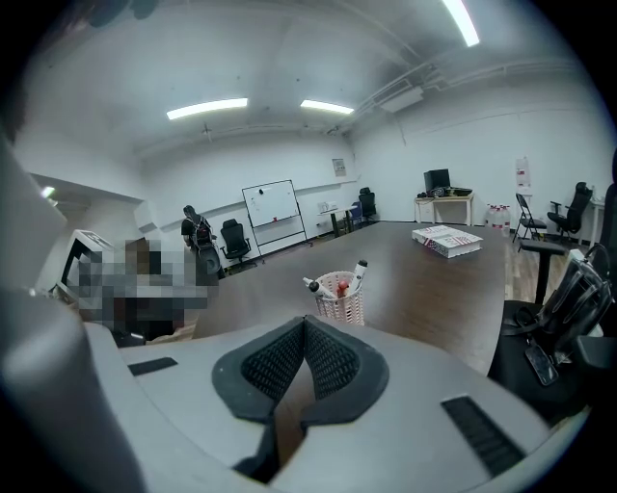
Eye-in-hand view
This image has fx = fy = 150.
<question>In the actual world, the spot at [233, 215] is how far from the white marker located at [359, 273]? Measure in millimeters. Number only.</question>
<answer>3484</answer>
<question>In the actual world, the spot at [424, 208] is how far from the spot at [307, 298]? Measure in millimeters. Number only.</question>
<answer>3716</answer>
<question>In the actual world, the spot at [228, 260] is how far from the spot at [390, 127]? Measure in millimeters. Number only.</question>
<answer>5291</answer>
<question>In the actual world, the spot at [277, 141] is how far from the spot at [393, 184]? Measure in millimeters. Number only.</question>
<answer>3299</answer>
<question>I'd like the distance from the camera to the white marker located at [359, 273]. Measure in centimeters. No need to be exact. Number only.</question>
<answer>22</answer>
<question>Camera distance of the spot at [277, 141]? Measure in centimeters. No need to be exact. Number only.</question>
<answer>330</answer>
